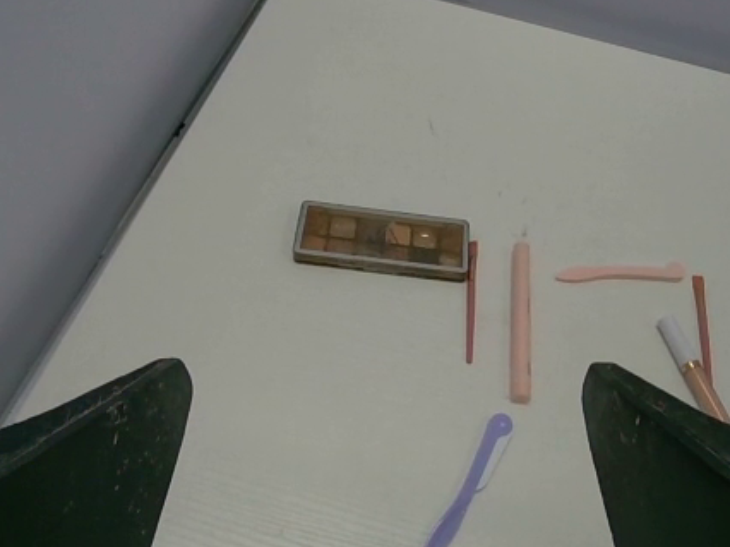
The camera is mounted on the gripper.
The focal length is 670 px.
From the camera's point of view, is the spot at pixel (247, 215) more than 50 inches away? Write 1 for yes and 0 for no. 0
Can you tell me whether the spot at pixel (278, 18) or the spot at pixel (504, 468) is closer to the camera? spot at pixel (504, 468)
please estimate depth for the spot at pixel (643, 456)
I need it in inches. Just the number. 4.3
How much extra distance from the camera does the spot at pixel (0, 47) have compared with the spot at pixel (76, 510) in inches? Just the number. 10.9
What depth would a depth sensor at the camera report for the spot at pixel (29, 71) in inches? Just the number. 16.0
